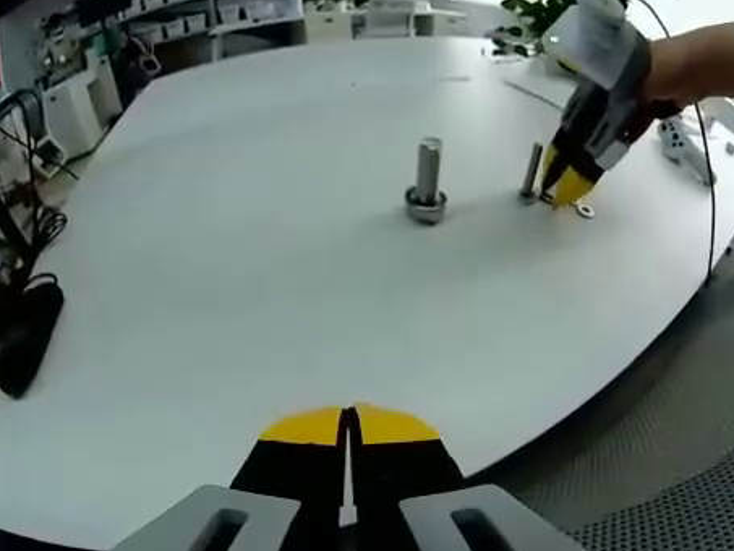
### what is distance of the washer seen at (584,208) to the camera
~29.9 cm.

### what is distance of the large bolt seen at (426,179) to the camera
~25.9 cm.

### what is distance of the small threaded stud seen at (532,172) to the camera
~29.6 cm.

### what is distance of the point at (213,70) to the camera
~76.7 cm.

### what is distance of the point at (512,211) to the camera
~29.3 cm.

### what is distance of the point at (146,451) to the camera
~14.8 cm.

